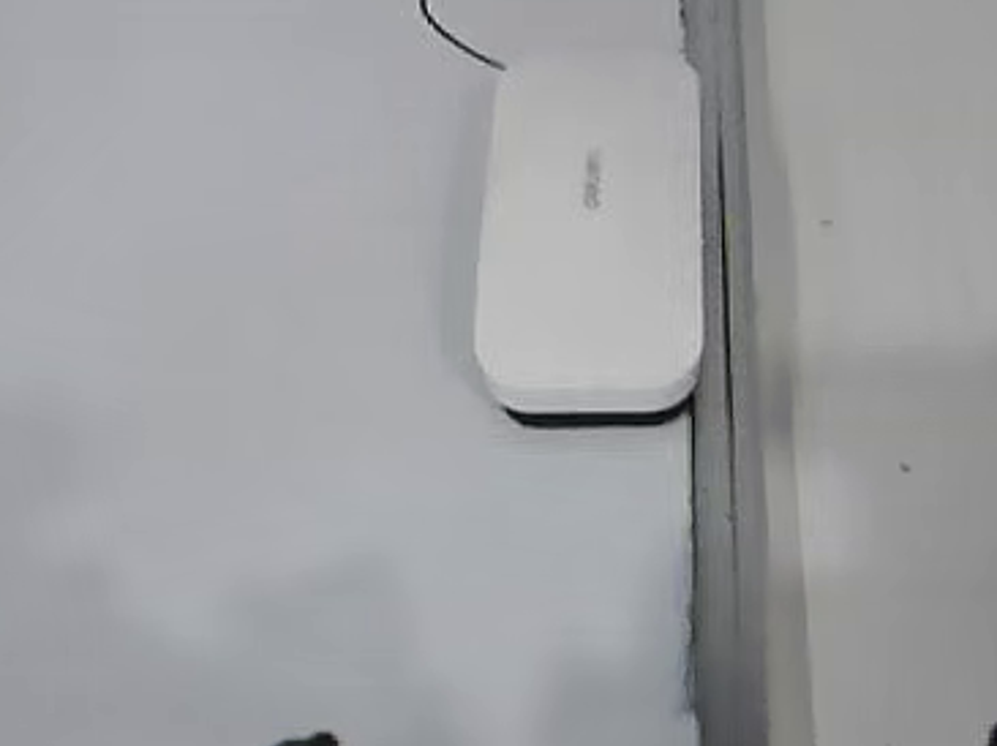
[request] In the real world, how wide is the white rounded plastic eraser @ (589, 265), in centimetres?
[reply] Around 6.0 centimetres, I'd say.
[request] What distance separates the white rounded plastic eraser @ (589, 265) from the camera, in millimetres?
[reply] About 360 millimetres.
